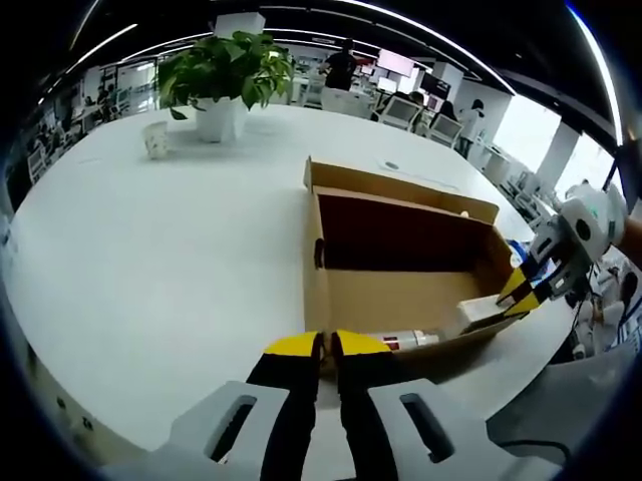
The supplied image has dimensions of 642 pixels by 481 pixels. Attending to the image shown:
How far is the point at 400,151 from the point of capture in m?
0.677

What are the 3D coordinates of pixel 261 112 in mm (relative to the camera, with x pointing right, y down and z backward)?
(-273, -511, -724)

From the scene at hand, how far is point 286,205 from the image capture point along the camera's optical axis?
329mm

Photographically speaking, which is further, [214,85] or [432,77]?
[432,77]

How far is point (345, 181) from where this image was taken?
0.358m

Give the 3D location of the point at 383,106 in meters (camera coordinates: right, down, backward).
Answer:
(0.706, -1.683, -2.272)

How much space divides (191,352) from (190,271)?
98 millimetres

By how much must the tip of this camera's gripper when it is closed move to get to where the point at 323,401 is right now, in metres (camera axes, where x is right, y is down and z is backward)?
(-0.002, 0.097, -0.026)

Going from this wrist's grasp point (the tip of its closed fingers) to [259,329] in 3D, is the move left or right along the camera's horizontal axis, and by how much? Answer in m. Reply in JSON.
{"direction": "left", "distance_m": 0.066}

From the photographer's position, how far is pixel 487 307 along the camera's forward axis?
180mm

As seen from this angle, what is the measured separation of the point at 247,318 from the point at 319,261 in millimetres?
104

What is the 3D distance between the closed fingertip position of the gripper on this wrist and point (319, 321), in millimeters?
10

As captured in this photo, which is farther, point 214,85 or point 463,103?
point 463,103

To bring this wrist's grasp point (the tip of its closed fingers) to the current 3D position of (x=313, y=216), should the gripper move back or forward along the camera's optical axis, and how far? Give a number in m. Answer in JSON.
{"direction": "forward", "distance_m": 0.066}

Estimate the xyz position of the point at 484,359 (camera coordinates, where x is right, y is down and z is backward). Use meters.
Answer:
(0.213, 0.166, -0.195)

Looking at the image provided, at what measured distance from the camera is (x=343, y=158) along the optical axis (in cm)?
50.6

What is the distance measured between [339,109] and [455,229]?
2818 mm

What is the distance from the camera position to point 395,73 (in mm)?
2686

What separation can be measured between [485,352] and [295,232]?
1.066ft

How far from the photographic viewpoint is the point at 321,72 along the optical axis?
2217 millimetres

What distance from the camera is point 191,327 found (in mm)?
168

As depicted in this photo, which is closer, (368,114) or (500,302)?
(500,302)

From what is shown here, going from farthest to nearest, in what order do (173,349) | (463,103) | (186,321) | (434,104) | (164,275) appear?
1. (463,103)
2. (434,104)
3. (164,275)
4. (186,321)
5. (173,349)

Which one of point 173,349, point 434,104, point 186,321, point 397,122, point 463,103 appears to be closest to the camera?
point 173,349

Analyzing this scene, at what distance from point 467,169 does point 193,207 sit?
3.527ft

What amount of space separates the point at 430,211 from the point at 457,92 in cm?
751.3

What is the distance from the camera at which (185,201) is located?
28.7 cm
